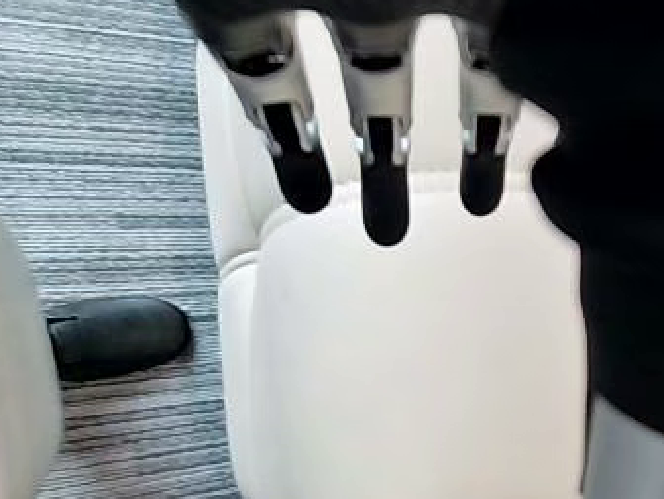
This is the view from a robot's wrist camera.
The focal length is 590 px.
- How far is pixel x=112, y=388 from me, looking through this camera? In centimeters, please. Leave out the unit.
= 58.2
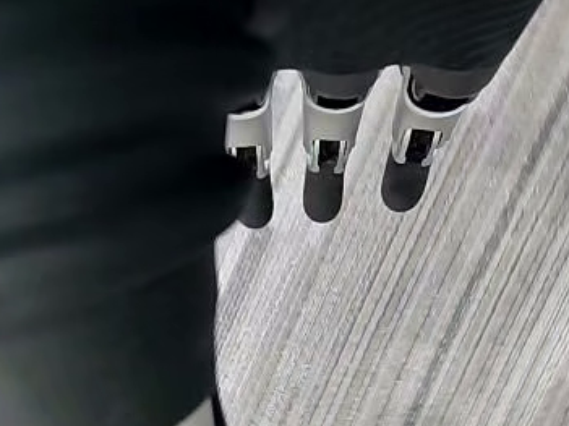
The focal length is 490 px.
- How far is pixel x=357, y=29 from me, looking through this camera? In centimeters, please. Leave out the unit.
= 8.3
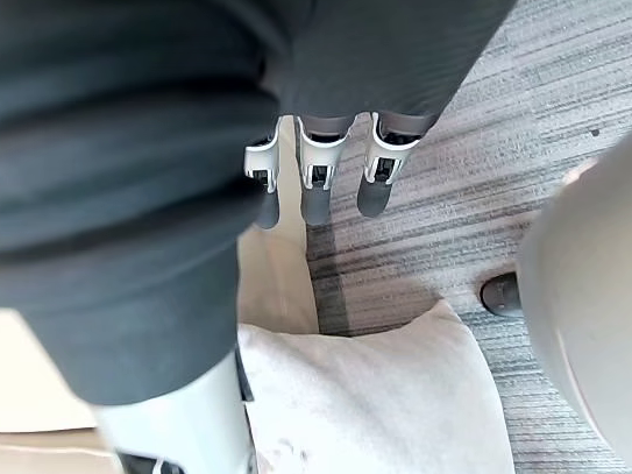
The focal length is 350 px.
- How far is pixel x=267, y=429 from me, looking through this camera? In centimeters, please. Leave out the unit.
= 26.9
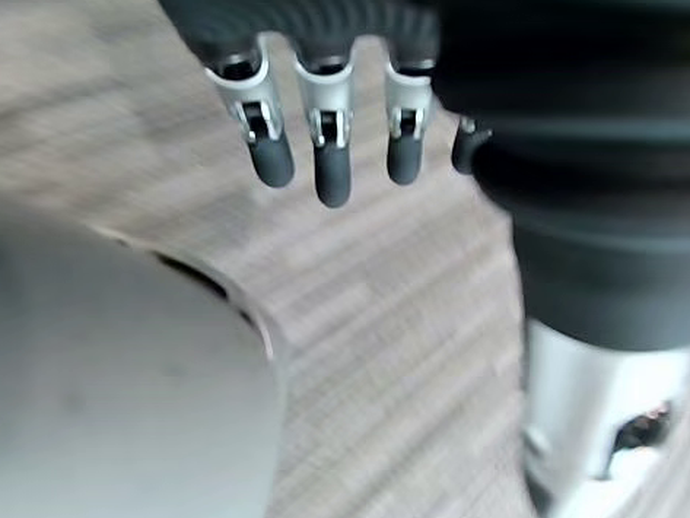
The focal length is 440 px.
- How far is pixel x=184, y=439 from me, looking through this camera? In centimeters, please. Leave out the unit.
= 11.6
